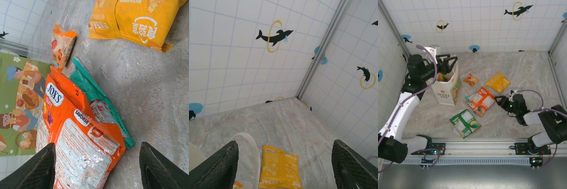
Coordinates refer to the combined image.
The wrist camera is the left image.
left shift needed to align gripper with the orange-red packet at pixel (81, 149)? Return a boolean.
true
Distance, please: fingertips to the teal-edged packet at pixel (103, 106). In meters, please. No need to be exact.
0.06 m
